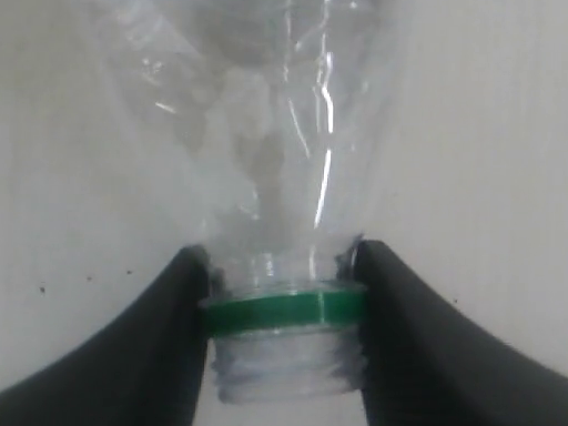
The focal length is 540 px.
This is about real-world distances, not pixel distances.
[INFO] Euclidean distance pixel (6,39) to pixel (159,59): 0.040 m
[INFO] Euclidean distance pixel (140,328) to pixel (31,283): 0.065 m
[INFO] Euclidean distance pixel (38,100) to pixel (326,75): 0.074 m
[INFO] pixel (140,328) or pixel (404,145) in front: Pixel (140,328)
